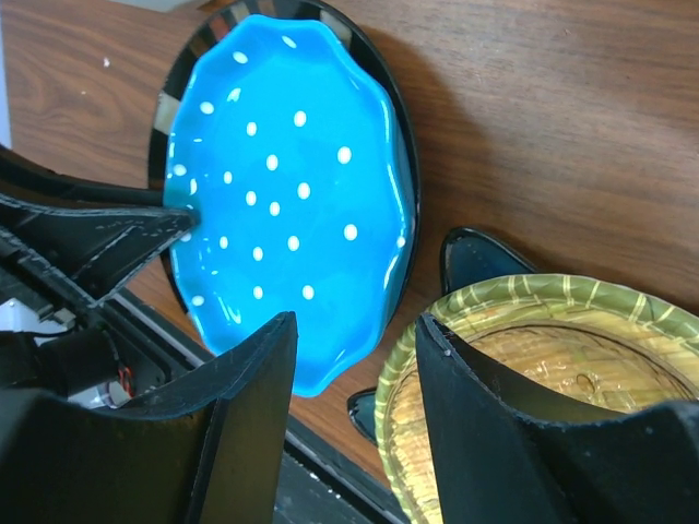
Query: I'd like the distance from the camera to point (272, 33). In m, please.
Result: 0.213 metres
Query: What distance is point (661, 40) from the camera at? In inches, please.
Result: 6.7 inches
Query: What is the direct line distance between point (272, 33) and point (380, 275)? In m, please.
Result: 0.133 metres
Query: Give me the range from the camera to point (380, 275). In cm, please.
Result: 19.7 centimetres
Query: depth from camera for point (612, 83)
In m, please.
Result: 0.183 metres
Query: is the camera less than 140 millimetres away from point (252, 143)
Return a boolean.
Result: false
